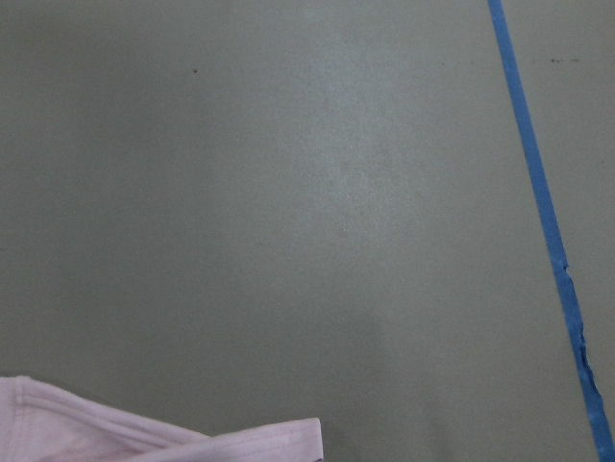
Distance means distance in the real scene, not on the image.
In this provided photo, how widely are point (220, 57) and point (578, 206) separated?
0.252 metres

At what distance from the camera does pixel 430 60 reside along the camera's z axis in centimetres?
30.9

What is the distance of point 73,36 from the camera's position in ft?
0.987

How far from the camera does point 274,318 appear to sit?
24.5cm

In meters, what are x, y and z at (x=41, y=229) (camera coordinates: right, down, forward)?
(-0.154, 0.000, 0.256)

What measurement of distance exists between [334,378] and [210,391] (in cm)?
6.5

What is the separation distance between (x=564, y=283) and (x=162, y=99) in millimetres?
272

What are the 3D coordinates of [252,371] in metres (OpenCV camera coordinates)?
(-0.030, 0.075, 0.236)

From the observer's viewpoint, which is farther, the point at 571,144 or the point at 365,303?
the point at 571,144

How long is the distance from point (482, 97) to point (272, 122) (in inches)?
5.65

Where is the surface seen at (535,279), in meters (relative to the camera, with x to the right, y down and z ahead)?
(0.133, 0.029, 0.260)

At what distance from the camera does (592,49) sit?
0.320m

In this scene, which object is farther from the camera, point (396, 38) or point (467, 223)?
point (396, 38)

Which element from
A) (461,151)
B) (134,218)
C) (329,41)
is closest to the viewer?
(134,218)

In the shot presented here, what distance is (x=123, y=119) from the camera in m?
0.282

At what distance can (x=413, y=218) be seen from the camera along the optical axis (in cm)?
26.9

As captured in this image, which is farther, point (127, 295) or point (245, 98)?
point (245, 98)

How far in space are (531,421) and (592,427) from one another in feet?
0.108

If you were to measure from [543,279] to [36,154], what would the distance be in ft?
1.029

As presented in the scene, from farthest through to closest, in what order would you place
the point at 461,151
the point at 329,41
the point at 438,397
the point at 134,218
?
1. the point at 329,41
2. the point at 461,151
3. the point at 134,218
4. the point at 438,397

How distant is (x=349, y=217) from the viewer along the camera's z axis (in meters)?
0.267

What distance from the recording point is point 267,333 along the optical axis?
242mm

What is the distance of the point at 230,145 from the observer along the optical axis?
0.916 ft
